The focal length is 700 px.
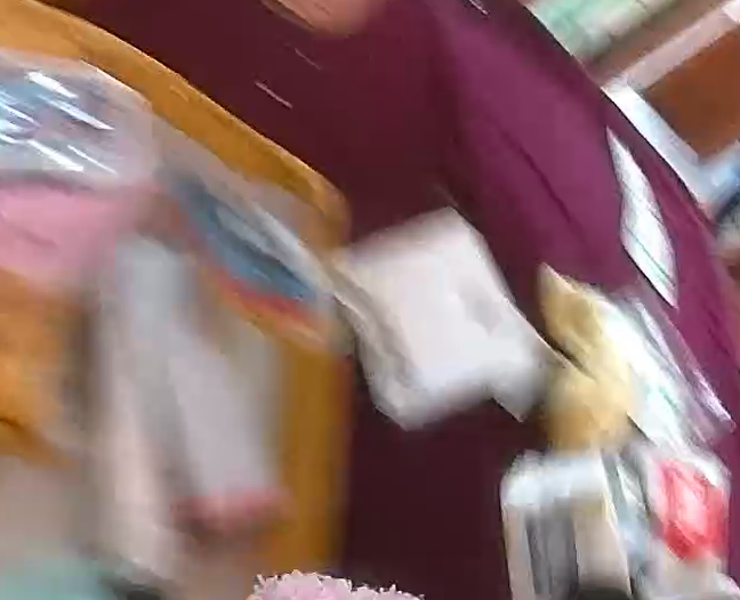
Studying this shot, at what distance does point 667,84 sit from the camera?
4.497 metres

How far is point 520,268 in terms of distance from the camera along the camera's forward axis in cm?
44.5

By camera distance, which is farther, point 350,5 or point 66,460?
point 350,5

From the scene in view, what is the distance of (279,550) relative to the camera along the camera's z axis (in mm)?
188

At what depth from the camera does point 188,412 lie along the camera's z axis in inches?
7.47

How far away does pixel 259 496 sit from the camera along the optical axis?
0.190 metres

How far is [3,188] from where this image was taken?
17.2 centimetres

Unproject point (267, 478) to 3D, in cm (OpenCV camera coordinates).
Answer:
(-2.9, 5.1, 19.5)

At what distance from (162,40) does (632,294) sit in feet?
1.305

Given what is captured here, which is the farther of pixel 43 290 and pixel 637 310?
pixel 637 310

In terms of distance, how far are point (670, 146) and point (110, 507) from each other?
4.857 meters

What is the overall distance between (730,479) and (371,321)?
438 millimetres

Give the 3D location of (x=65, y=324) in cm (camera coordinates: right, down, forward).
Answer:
(-8.1, 0.4, 17.7)

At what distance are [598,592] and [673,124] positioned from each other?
520.2cm

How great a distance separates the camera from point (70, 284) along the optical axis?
181 mm

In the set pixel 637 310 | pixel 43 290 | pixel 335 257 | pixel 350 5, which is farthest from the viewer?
pixel 637 310

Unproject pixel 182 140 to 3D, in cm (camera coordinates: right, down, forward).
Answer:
(-7.1, -6.4, 26.3)

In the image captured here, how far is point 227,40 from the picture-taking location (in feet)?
1.187

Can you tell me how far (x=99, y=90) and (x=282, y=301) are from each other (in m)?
0.096

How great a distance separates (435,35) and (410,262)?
12.82 inches

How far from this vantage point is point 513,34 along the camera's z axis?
2.331 feet

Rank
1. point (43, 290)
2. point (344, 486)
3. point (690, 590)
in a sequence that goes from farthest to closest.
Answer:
point (690, 590), point (344, 486), point (43, 290)

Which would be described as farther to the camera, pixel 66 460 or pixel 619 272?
pixel 619 272
